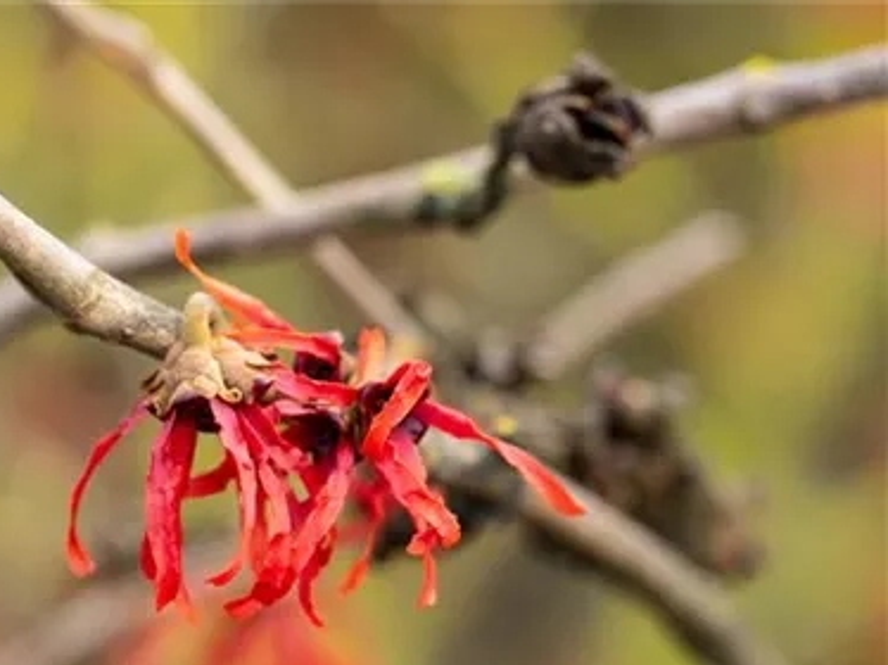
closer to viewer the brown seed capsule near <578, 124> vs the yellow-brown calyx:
the yellow-brown calyx
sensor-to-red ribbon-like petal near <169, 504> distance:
0.173 meters
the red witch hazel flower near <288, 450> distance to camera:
0.176 meters
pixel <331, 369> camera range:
0.184 meters
